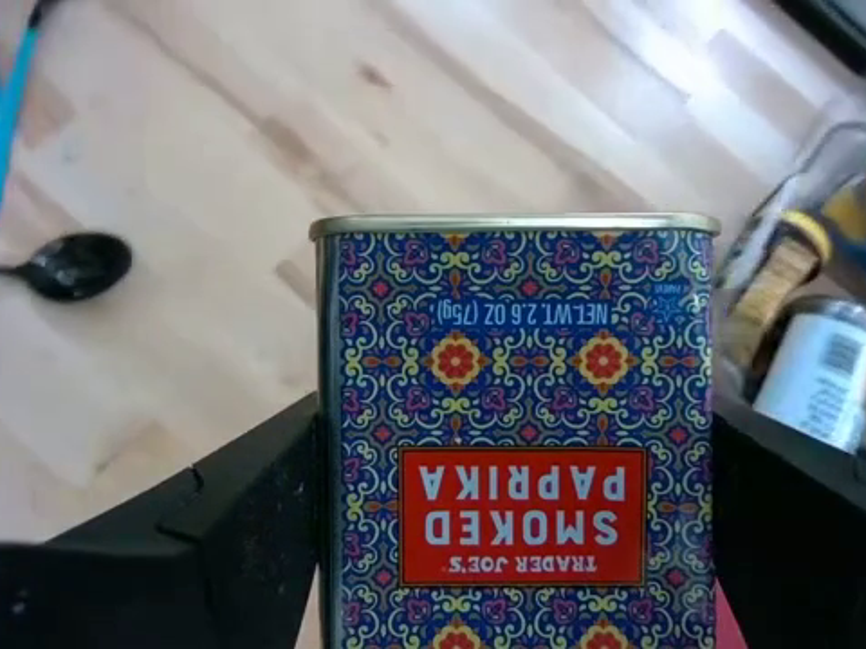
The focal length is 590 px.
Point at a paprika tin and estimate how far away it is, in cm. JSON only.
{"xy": [515, 433], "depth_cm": 8.9}
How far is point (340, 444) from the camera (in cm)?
9.0
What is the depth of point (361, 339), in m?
0.090
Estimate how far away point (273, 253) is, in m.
0.309
